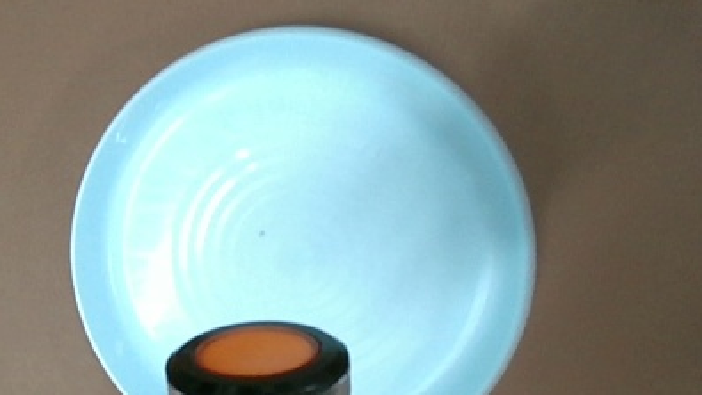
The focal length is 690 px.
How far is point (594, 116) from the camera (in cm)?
27.4
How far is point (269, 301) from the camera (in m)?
0.287
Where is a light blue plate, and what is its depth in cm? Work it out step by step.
Pixel: (297, 175)
Opposite edges: (74, 209), (534, 269)
Span in pixels = √((534 − 74)² + (269 − 209)²) = 464 px
Real span ≈ 18.4 cm
Distance from the camera = focal length × real span / span in pixels = 690 × 18.4 / 464 = 27.4 cm
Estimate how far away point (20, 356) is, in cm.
30.5
